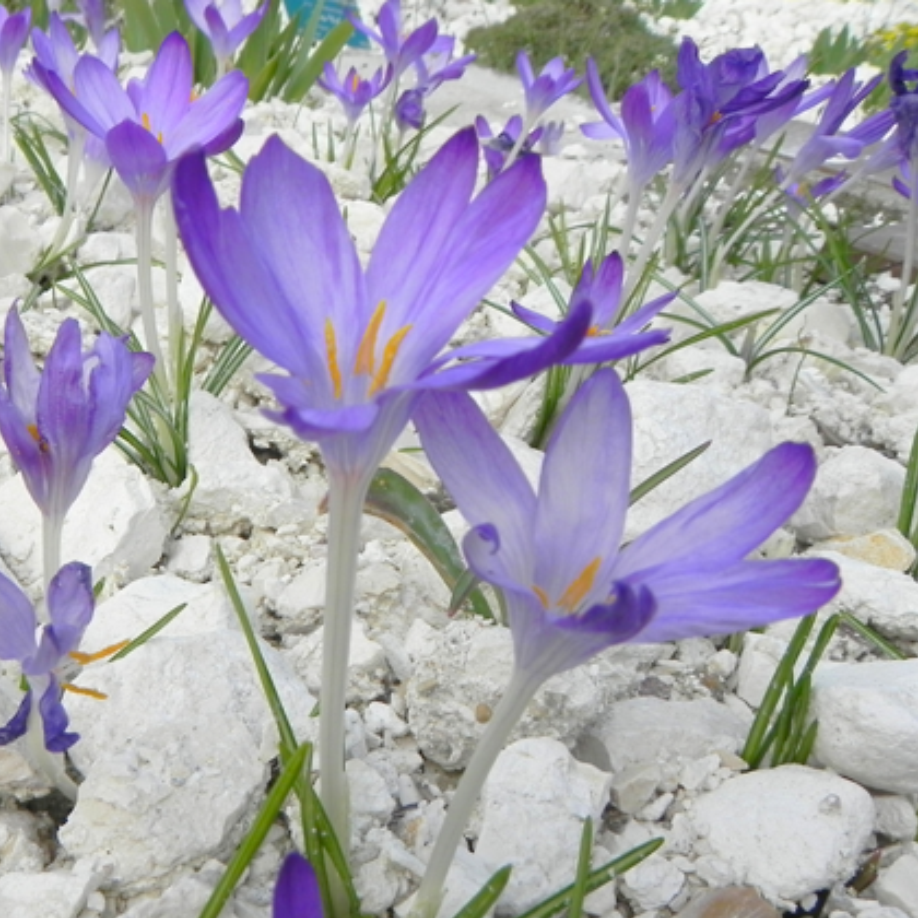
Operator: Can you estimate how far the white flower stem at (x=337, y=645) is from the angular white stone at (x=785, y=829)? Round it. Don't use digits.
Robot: Twelve centimetres.
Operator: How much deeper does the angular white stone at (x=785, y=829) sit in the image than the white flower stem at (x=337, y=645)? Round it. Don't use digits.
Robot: Six centimetres.
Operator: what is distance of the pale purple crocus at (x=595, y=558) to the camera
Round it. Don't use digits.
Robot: Twenty-six centimetres.
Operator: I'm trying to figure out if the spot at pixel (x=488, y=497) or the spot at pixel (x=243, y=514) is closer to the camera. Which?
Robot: The spot at pixel (x=488, y=497).
